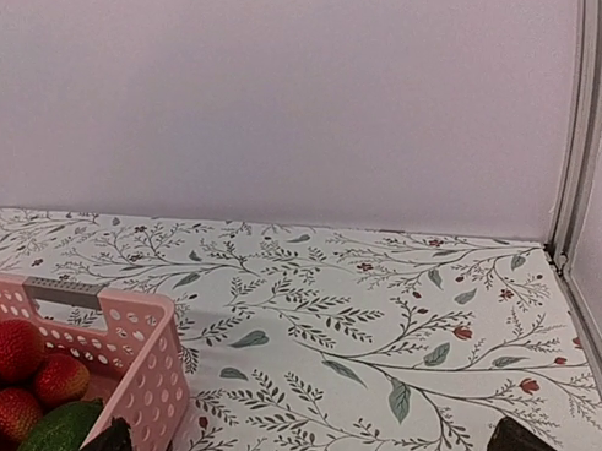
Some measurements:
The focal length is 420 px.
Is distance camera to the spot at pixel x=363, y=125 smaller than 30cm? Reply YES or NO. NO
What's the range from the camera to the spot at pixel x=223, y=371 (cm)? around 29.9cm
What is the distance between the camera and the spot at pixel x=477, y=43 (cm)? around 38.4cm
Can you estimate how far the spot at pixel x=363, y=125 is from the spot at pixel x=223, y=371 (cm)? around 29.9cm
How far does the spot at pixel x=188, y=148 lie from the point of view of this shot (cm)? around 51.5cm
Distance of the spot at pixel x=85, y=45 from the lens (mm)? around 479mm
